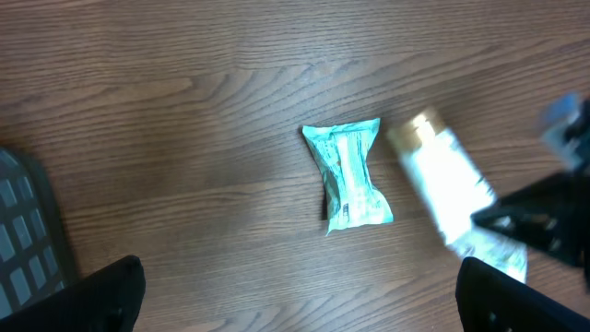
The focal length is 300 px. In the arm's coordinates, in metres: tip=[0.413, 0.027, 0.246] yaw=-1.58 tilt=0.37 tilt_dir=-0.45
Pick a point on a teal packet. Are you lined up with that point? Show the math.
Teal packet: at (338, 143)
Going straight down, the gripper lands at: (258, 169)
Offset right in the picture ≈ 0.088 m
Offset up in the picture ≈ 0.031 m
Picture right, in the arm's axes = (cos(yaw), sin(yaw)) = (cos(-1.58), sin(-1.58)) = (-0.009, -1.000)
Picture up, in the arm's axes = (-sin(yaw), cos(yaw)) = (1.000, -0.009)
Move = offset right × picture right + offset up × picture up = 0.088 × (-0.009, -1.000) + 0.031 × (1.000, -0.009) = (0.030, -0.088) m
New position = tip + move = (0.413, 0.027) + (0.030, -0.088) = (0.443, -0.061) m
Length of the move = √(0.030² + (-0.088)²) = 0.093 m
Lined up (within 0.02 m)? 0.093 ≥ 0.02, so no
